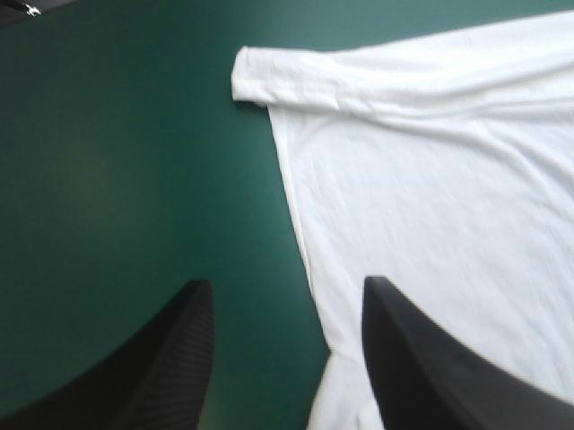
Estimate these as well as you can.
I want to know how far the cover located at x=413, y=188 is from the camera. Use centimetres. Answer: 38.6
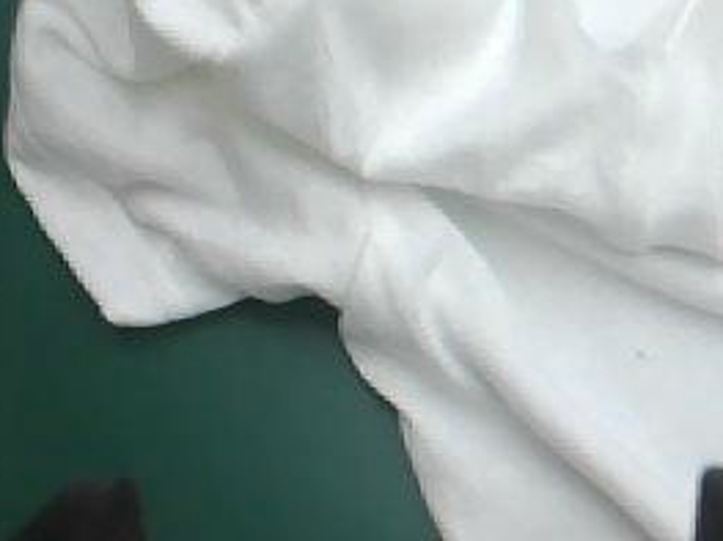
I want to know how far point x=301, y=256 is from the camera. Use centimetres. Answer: 35.6
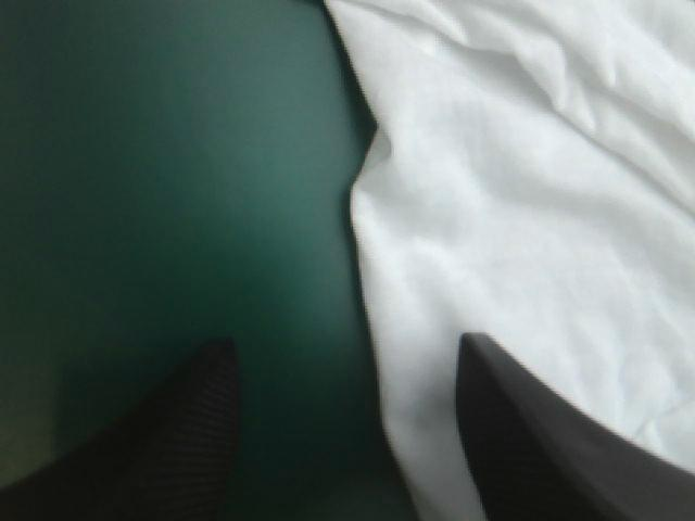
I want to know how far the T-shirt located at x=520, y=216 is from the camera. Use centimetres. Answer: 14.3
